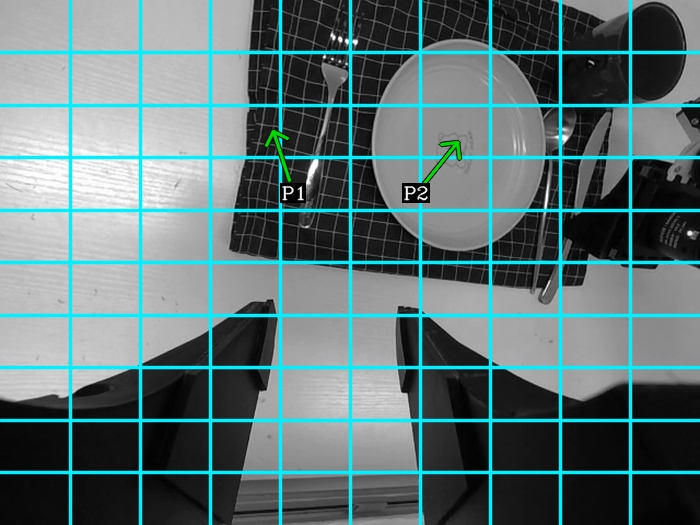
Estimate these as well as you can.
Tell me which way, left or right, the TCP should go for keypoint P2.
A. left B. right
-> B
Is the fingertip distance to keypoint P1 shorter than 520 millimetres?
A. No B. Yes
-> B
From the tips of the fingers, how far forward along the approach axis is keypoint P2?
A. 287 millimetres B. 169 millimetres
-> A
